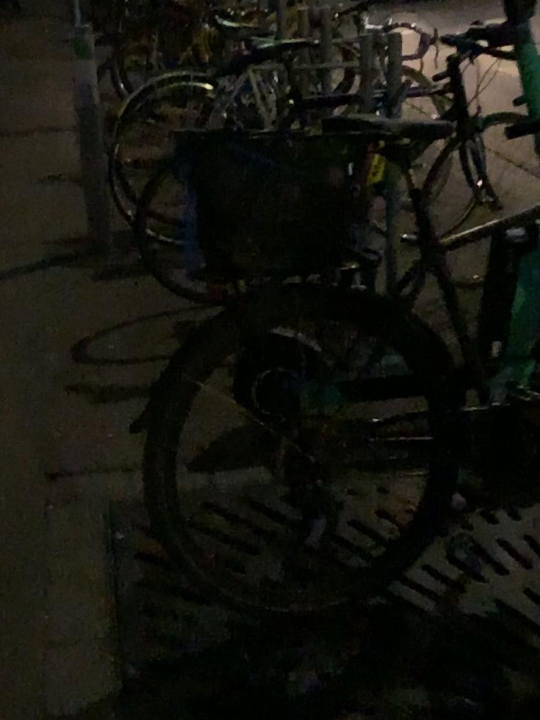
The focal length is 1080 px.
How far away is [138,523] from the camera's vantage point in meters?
2.64

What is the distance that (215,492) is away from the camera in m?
2.64

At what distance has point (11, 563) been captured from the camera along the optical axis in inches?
97.9

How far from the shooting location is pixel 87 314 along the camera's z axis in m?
3.88

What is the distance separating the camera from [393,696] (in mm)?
2125

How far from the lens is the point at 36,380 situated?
3350 mm
